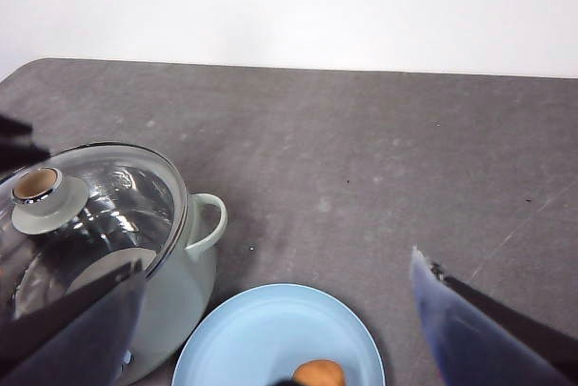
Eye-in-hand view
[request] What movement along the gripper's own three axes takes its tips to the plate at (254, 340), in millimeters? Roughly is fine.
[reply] 27 mm to the left; 241 mm down; 248 mm forward
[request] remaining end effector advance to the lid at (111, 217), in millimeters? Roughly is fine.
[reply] approximately 359 mm
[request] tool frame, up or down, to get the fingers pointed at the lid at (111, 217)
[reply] down
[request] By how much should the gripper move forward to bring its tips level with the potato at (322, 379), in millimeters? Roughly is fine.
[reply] approximately 167 mm
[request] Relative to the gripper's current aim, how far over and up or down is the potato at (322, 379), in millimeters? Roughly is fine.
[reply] 36 mm to the right; 213 mm down
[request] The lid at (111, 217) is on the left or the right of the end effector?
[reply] left
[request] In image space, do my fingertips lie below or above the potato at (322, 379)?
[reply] above
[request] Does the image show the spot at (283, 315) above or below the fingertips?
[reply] below
